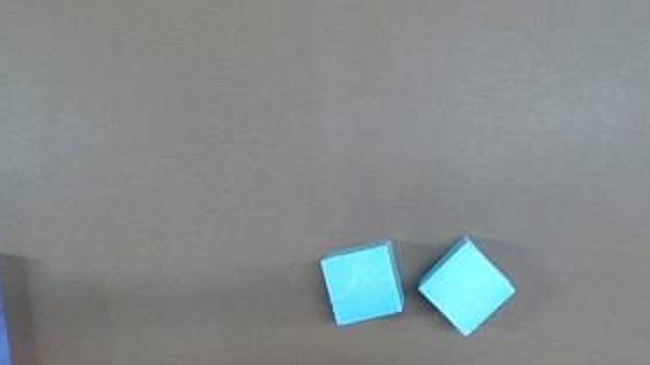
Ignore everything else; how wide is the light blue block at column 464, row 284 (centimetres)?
6.5 cm

